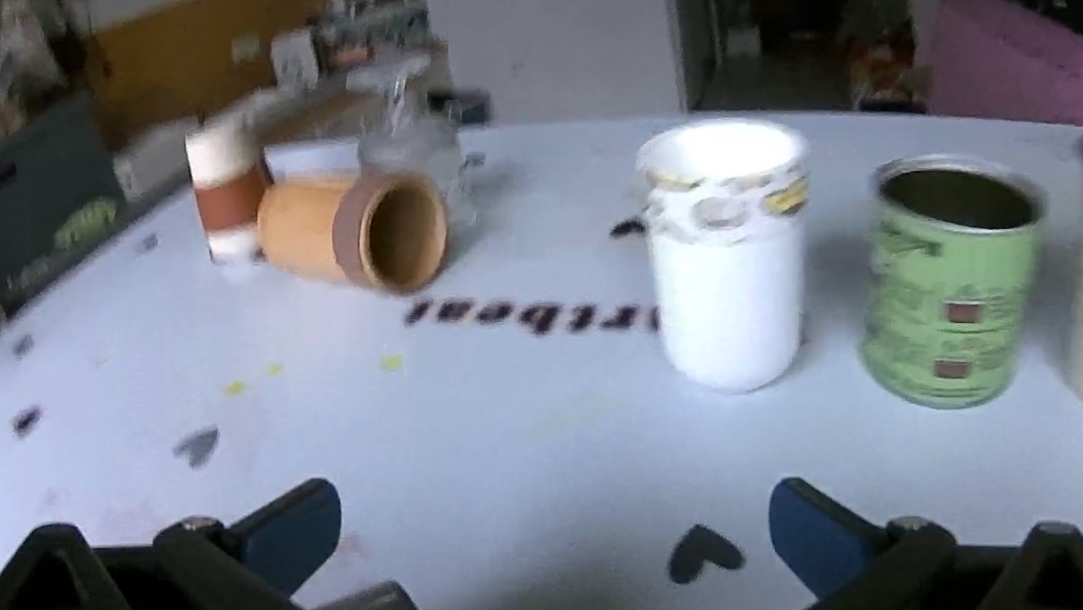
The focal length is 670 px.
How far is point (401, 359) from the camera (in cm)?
32.8
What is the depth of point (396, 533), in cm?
23.3
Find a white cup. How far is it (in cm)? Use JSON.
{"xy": [730, 258], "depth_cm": 22.3}
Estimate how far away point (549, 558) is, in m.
0.213
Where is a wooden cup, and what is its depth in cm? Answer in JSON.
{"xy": [359, 232], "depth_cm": 34.2}
